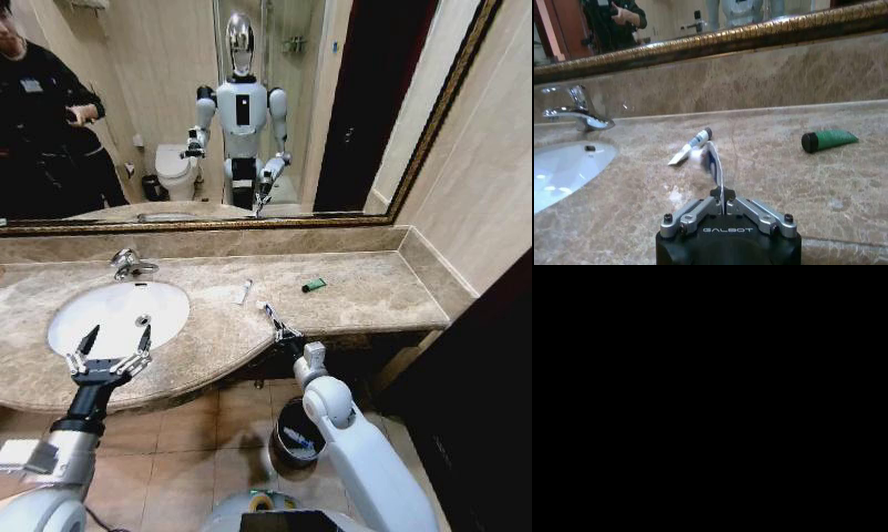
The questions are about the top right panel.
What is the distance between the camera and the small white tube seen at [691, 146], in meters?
Looks like 0.375 meters.
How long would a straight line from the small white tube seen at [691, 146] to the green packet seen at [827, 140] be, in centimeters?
About 25.3 centimeters.
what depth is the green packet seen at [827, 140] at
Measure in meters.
Depth: 0.316 meters.
